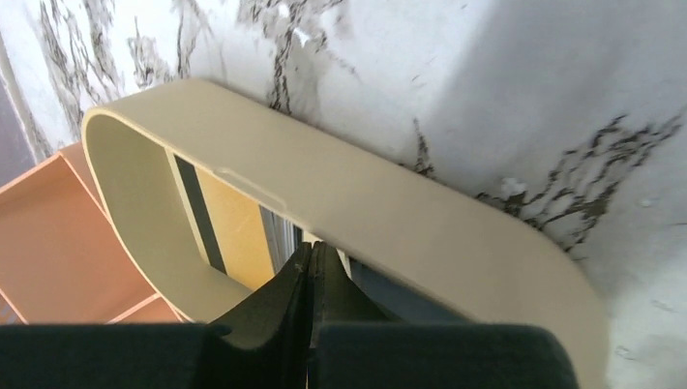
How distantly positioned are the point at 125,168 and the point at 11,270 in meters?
0.101

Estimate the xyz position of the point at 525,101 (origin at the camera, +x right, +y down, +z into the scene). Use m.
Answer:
(0.043, -0.022, 0.099)

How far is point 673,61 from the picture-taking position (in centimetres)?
8.0

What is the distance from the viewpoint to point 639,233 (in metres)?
0.098

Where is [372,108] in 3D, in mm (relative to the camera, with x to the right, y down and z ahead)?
(8, -26, 126)

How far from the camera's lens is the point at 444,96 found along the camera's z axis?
0.110 m

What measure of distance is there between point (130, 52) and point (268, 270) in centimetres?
12.0

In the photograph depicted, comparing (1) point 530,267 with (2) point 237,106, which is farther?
(2) point 237,106

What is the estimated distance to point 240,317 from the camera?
80 millimetres

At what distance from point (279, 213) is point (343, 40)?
54 millimetres

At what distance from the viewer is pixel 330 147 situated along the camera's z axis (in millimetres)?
128

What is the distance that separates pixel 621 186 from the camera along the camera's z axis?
0.096 metres

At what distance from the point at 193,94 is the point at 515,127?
0.106 metres

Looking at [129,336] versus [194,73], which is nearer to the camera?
[129,336]

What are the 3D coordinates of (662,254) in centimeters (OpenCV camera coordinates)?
(7.4, 1.4, 9.7)

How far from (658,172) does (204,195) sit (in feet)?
0.531

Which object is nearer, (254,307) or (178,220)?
(254,307)

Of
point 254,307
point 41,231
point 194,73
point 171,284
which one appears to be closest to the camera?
point 254,307

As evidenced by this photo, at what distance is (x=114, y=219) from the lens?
0.582 ft

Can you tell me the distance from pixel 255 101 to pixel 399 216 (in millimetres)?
79

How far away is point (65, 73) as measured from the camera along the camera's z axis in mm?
246

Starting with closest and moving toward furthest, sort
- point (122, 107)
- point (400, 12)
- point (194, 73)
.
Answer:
point (400, 12) < point (122, 107) < point (194, 73)

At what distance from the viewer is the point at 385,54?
11.4 centimetres
